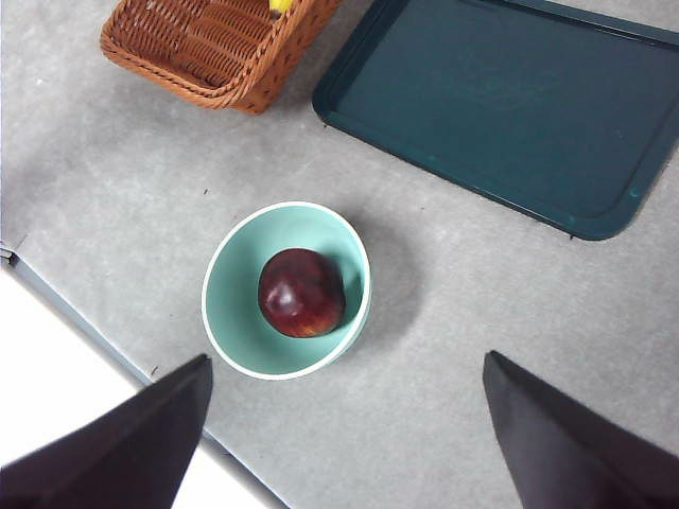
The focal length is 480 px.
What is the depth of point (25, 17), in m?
0.605
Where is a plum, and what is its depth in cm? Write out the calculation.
Pixel: (301, 293)
Edges: (301, 248), (301, 336)
Span in pixels = 336 - 248 = 88 px
True span ~ 5.9 cm
Distance from the camera = focal length * true span / span in pixels = 480 * 5.9 / 88 = 32.2 cm
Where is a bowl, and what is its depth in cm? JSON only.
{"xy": [236, 301], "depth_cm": 34.4}
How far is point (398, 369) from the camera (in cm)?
32.9
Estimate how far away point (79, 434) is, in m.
0.084
